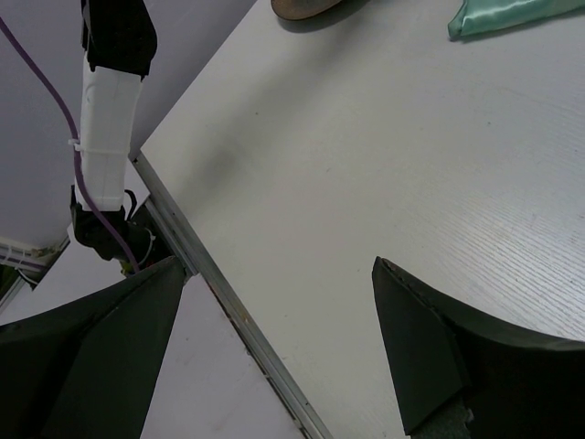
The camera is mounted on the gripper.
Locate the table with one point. 366,138
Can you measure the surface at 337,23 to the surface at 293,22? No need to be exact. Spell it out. four inches
